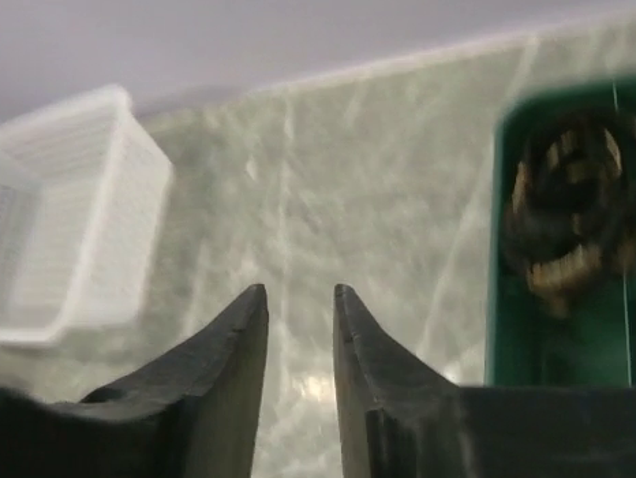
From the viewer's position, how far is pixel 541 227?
0.887ft

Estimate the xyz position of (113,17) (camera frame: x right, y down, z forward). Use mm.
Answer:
(-192, -209, 499)

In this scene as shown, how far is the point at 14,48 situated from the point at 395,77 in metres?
0.414

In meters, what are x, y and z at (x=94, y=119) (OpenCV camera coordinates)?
(-0.246, -0.131, 0.586)

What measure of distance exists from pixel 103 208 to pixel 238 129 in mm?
173

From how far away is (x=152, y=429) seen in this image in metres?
0.050

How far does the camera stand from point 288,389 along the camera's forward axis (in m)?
0.441

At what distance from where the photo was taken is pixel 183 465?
0.061 m

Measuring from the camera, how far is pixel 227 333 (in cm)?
10.5

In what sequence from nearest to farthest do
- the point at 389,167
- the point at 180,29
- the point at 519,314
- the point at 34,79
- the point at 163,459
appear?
the point at 163,459 → the point at 519,314 → the point at 389,167 → the point at 180,29 → the point at 34,79

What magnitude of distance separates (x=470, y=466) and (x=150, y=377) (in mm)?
64

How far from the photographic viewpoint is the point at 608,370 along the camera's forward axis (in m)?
0.317

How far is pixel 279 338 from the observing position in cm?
46.3

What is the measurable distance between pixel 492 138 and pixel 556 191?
0.149m

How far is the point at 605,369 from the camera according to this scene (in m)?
0.318

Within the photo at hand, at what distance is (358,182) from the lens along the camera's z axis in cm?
47.3

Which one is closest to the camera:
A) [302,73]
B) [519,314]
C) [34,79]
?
[519,314]

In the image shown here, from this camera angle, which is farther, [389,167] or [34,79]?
[34,79]

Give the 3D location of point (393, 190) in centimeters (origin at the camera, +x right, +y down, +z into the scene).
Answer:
(6.3, -4.1, 45.0)

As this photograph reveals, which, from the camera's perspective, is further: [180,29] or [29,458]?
[180,29]

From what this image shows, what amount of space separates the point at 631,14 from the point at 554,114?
0.142m

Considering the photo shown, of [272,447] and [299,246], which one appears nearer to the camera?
[272,447]

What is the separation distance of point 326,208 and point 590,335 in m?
0.238
